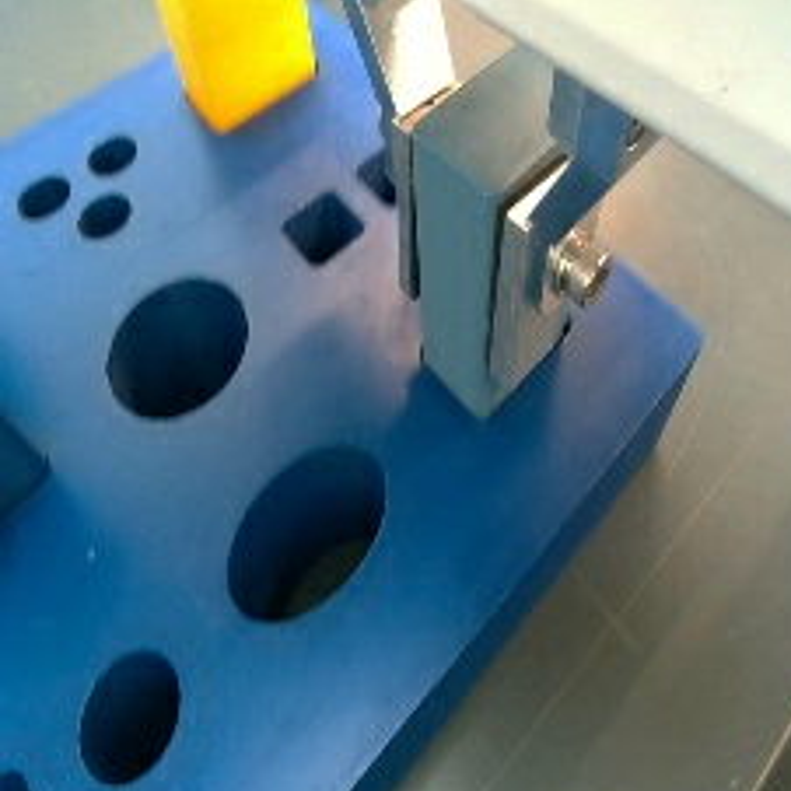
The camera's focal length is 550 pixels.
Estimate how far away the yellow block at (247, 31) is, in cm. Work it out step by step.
Real size ≈ 5.2 cm
Opposite edges: (177, 55), (306, 12)
Size in the image = √((306 - 177)² + (55 - 12)²) = 136 px
Distance from the camera = focal length · real size / size in the image = 550 · 5.2 / 136 = 21.0 cm
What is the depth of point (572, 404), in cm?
16.3
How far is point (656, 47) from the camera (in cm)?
6.8
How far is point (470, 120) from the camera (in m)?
0.124
